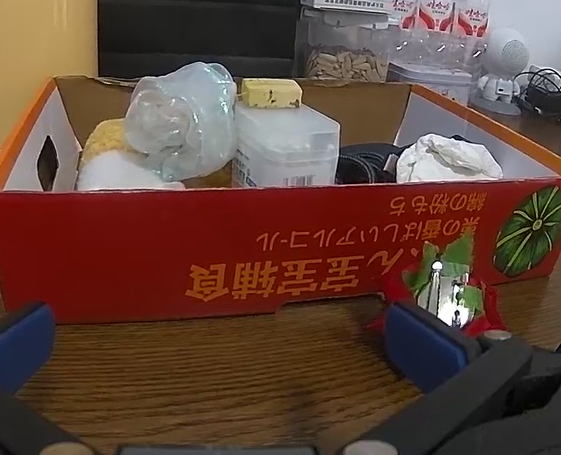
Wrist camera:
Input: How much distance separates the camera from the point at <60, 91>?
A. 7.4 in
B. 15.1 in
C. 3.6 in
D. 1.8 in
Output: B
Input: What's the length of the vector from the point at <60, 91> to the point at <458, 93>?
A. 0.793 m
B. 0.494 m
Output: B
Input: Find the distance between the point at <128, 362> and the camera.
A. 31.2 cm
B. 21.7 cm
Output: B
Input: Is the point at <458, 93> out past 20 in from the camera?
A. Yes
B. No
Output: A
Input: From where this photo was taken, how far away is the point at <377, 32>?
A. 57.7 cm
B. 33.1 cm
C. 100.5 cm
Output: A
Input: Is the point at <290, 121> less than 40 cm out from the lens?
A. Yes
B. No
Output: A
